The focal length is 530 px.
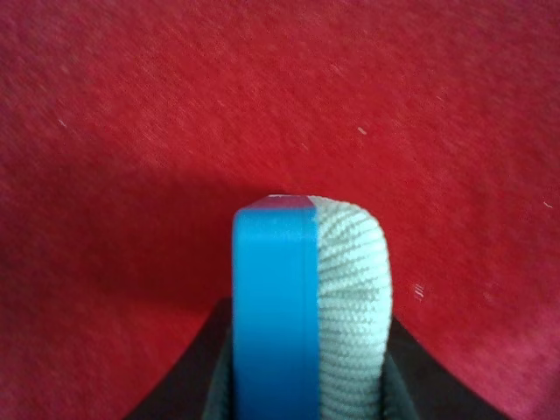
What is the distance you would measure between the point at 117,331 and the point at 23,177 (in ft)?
0.230

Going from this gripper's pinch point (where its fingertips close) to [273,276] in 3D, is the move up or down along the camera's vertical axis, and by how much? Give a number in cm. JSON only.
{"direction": "up", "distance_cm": 1.8}

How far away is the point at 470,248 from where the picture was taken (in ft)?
0.740

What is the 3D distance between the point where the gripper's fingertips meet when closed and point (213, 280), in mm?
99

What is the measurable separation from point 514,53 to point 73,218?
175mm

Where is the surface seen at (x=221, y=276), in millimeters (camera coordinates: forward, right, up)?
(214, -24, -26)

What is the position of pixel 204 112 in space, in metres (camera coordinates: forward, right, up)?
(0.193, -0.028, 0.036)

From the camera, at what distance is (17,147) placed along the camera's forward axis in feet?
0.617

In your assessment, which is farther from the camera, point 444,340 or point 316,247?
point 444,340

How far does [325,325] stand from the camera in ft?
0.285

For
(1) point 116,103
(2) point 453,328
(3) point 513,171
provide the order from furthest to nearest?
(2) point 453,328 > (3) point 513,171 > (1) point 116,103

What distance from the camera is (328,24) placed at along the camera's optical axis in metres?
0.189

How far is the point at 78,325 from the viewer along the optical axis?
21.3 centimetres

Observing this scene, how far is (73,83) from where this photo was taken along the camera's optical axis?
0.184 metres

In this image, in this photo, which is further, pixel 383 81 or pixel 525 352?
pixel 525 352

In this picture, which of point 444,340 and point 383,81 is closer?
point 383,81

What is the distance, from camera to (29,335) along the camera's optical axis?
21.1 cm

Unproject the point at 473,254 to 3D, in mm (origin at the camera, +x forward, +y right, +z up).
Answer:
(227, 81, -18)

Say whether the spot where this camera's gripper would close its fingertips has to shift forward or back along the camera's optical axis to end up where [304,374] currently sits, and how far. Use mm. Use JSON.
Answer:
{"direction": "back", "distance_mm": 34}

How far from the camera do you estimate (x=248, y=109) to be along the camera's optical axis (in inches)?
7.66

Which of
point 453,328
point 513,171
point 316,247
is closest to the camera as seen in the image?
point 316,247

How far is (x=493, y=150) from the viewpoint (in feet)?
0.698

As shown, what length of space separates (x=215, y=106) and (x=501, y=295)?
14.7cm

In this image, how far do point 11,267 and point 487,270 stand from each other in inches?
7.52

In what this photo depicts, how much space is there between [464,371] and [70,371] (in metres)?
0.171

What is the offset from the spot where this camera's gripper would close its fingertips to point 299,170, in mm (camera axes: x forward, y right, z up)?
(84, 3, 44)
